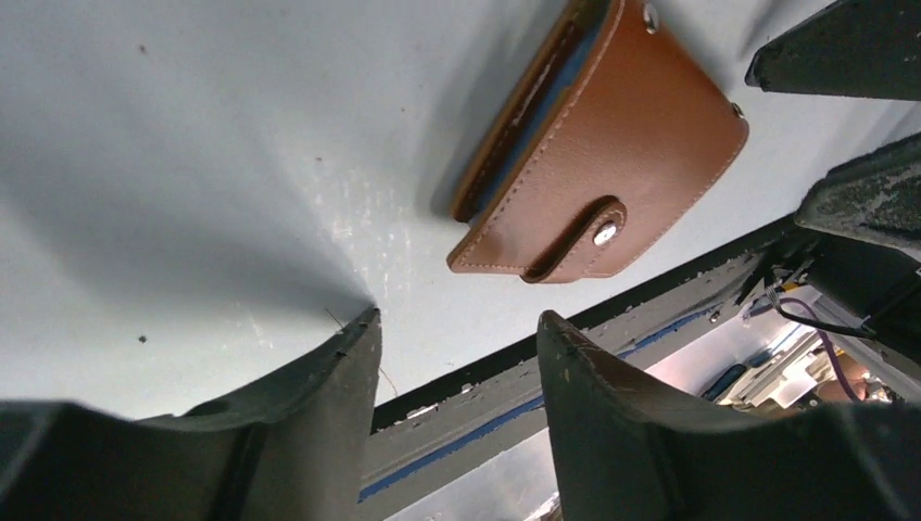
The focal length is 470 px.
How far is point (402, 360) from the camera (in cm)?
17.9
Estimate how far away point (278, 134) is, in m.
0.093
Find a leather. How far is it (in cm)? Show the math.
Position in the image: (641, 138)
Opposite edges: (527, 280), (676, 41)
Apparent size = √((676 - 527)² + (280 - 41)²) = 282 px
Actual size ≈ 8.3 cm
Distance from the camera = focal length × actual size / apparent size = 470 × 8.3 / 282 = 13.8 cm
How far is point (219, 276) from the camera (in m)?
0.108
